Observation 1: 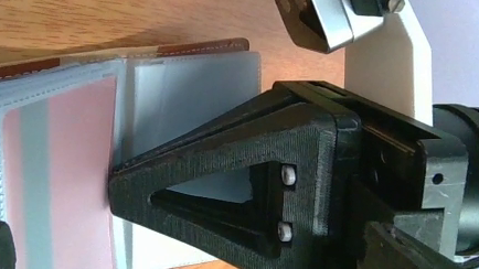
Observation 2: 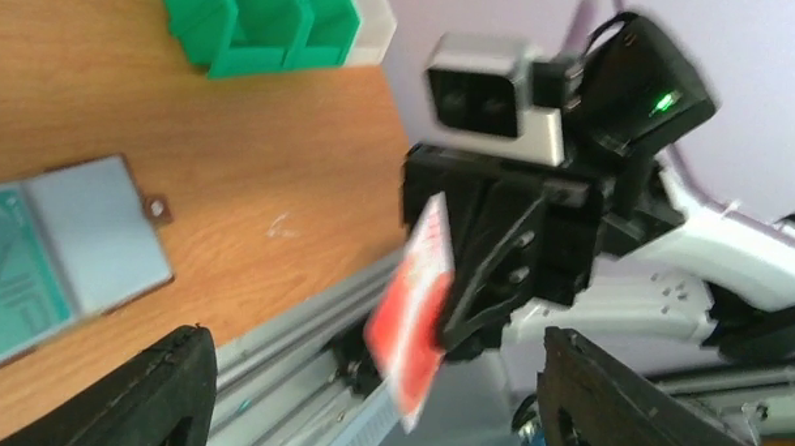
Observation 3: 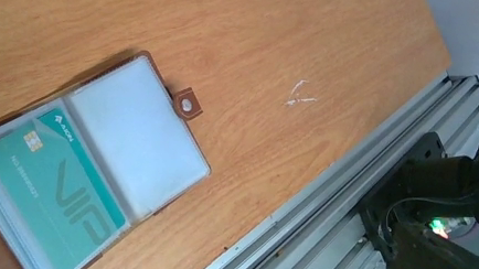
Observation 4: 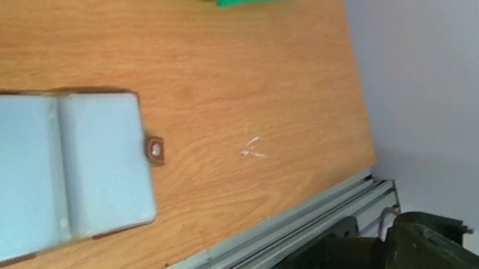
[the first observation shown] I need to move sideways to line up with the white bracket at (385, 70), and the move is 0.069m to the right.
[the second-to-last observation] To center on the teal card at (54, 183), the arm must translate left.
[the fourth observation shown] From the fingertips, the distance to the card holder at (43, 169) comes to 0.197m.
